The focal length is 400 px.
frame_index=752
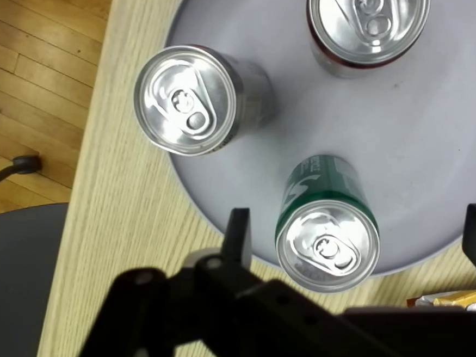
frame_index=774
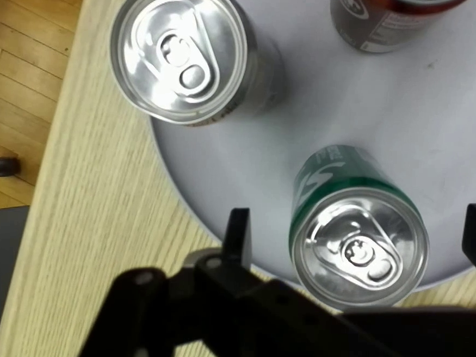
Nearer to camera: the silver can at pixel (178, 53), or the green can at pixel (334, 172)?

The closer one is the silver can.

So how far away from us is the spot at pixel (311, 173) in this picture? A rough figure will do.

Somewhere near 21cm.

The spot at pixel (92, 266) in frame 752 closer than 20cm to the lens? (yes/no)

No.

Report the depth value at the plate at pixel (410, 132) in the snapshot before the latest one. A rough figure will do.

Looks like 28cm.

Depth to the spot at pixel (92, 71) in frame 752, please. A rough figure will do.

It's 107cm away.

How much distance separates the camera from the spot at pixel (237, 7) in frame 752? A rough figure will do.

Around 29cm.

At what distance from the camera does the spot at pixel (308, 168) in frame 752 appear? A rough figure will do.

Roughly 27cm.

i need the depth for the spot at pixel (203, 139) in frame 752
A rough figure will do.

It's 20cm away.

